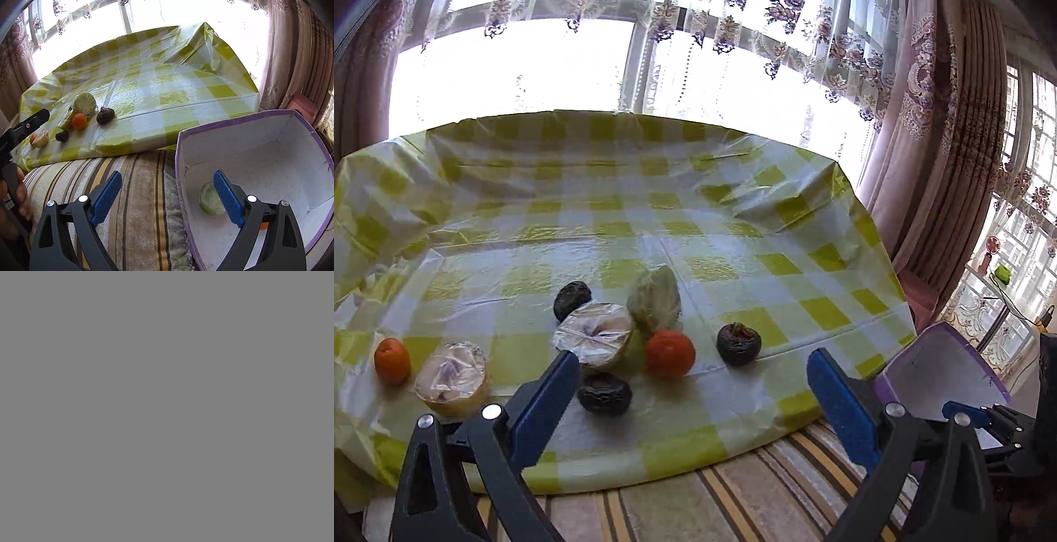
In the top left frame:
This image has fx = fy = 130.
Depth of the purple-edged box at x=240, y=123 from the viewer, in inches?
7.8 inches.
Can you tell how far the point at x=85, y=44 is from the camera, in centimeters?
47.8 centimeters.
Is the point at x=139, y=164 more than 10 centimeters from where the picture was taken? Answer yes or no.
Yes.
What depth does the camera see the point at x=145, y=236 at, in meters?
0.104 meters.
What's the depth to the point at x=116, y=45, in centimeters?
51.6 centimeters.
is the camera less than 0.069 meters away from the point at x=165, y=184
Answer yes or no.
No.
